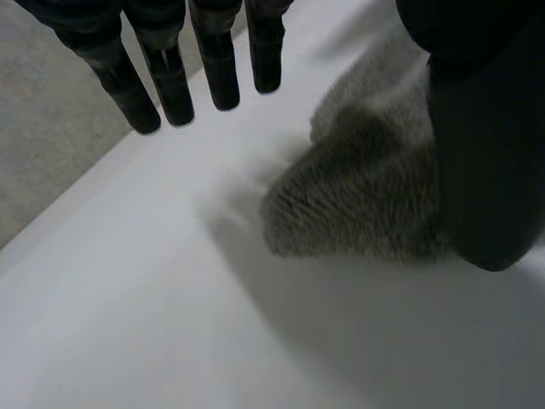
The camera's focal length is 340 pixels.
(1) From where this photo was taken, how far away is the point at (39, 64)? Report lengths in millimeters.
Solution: 489
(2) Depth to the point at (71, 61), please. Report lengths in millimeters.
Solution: 504
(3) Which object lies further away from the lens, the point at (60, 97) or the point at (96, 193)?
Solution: point at (60, 97)
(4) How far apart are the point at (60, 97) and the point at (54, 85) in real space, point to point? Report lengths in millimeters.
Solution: 18
